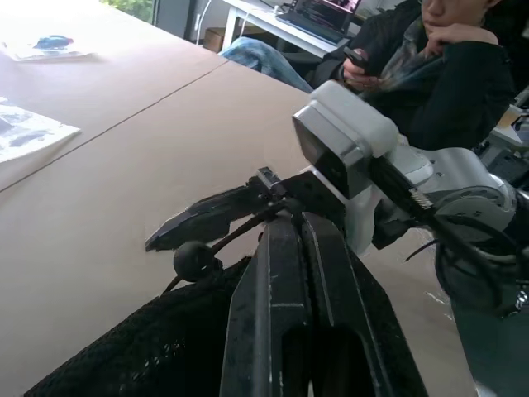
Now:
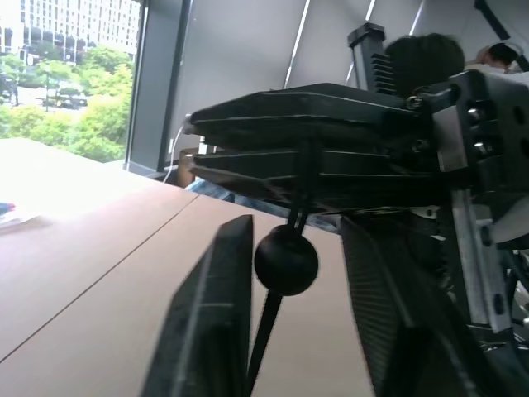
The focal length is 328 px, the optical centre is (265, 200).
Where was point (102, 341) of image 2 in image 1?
[159, 140]
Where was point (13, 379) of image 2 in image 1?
[102, 146]
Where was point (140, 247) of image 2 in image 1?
[181, 89]
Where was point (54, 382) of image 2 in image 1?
[130, 154]
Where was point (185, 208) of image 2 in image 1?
[217, 68]
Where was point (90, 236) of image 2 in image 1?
[138, 74]
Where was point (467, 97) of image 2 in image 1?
moved
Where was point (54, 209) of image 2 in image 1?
[105, 50]
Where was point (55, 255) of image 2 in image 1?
[113, 82]
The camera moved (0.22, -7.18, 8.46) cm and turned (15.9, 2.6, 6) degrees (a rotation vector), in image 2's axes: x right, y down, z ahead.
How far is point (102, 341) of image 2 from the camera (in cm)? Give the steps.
Match in image 1: (159, 140)
Lens distortion: small
With the camera's turn undone = (159, 140) rotated by (-15.9, -2.6, -6) degrees = (142, 244)
Disparity in y = 244 − 341 = -97 px
Pixels from centre = 244 − 200 = 44 px
Depth = (focal length × move down − pixels from centre × move ahead) / disparity = (328 × (-7.18) − 44 × 8.46) / (-97) = (-2355.04 − 372.24) / (-97) = -2727.28 / (-97) = 28.1 cm
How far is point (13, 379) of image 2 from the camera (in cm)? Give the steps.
Match in image 1: (102, 146)
Lens distortion: small
With the camera's turn undone = (102, 146) rotated by (-15.9, -2.6, -6) degrees = (83, 256)
Disparity in y = 256 − 379 = -123 px
Pixels from centre = 256 − 200 = 56 px
Depth = (focal length × move down − pixels from centre × move ahead) / disparity = (328 × (-7.18) − 56 × 8.46) / (-123) = (-2355.04 − 473.76) / (-123) = -2828.8 / (-123) = 23.0 cm
